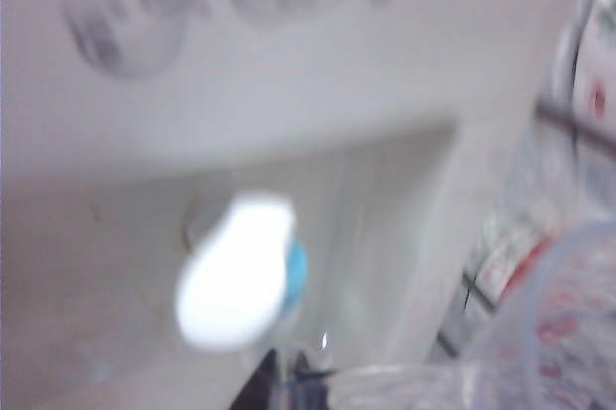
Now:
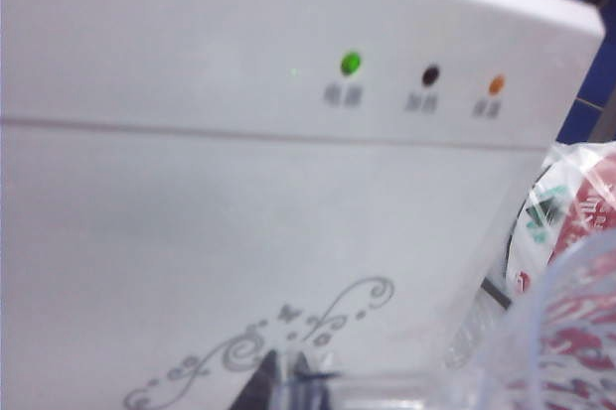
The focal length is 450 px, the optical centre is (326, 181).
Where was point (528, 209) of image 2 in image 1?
[598, 18]
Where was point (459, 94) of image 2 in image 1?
out of view
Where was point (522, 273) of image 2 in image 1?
[593, 89]
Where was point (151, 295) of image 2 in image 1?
out of view
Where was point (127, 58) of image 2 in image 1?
out of view
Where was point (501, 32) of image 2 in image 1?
out of view
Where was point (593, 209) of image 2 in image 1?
out of view
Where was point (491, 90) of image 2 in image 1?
out of view
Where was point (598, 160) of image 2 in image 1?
out of view
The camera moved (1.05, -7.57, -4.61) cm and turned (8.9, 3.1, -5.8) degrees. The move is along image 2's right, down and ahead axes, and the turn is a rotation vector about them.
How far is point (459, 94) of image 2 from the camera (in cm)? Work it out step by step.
Same point in image 1: out of view, so can't triangulate
Depth ≈ 12.2 cm
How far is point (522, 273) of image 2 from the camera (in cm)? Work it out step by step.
Same point in image 1: (593, 89)
Lens distortion: small
With the camera's turn undone = (593, 89) rotated by (-8.9, -3.1, 5.8) degrees = (562, 187)
Shift in y = 187 - 273 = -86 px
Pixels from centre = 187 - 181 = 6 px
Depth = (focal length * move down - pixels from centre * move ahead) / shift = (450 * (-7.57) - 6 * (-4.61)) / (-86) = (-3406.5 - (-27.66)) / (-86) = -3378.84 / (-86) = 39.3 cm
